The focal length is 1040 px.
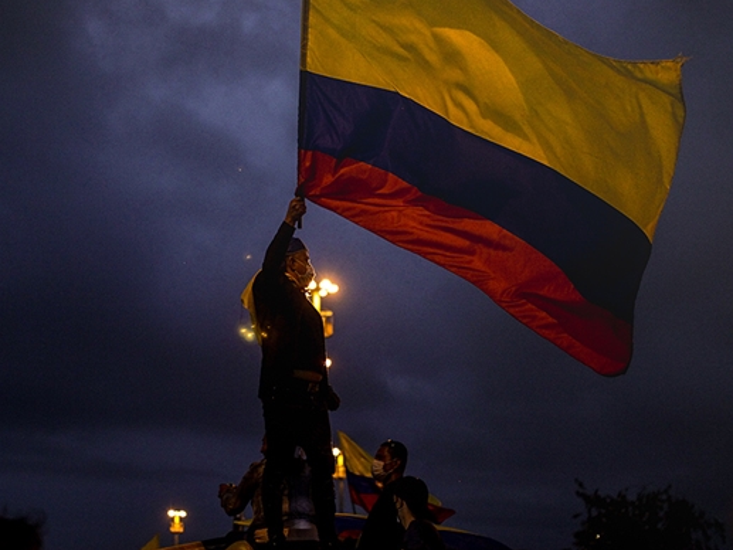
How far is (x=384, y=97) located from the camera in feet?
25.6

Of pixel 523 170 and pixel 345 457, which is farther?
pixel 345 457

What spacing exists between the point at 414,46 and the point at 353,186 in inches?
53.1

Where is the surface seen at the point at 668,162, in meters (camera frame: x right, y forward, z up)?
(2.50, 8.77, 0.94)

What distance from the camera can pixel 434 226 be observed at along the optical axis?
25.7ft

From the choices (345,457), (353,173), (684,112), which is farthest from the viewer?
(345,457)

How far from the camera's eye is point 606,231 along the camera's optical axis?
843 centimetres

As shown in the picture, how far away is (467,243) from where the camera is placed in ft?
26.1

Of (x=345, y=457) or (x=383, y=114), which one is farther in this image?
(x=345, y=457)

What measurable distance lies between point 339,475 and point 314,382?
1161cm

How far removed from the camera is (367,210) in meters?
7.60

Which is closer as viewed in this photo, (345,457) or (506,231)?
(506,231)

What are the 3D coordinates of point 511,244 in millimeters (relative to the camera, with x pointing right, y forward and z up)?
(1116, 8113, 238)

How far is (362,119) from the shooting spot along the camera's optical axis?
7618mm

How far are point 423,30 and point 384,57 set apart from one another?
0.46 metres

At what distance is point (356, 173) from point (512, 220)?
1.39 meters

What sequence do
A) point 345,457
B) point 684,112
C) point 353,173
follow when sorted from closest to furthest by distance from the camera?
point 353,173
point 684,112
point 345,457

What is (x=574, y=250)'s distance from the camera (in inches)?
327

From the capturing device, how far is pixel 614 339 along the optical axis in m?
8.26

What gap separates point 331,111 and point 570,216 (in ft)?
7.04

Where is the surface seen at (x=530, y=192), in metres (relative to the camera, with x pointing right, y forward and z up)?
(1.28, 8.20, 0.65)

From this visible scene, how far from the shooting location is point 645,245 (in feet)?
28.2

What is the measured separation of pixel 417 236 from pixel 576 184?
1435 millimetres
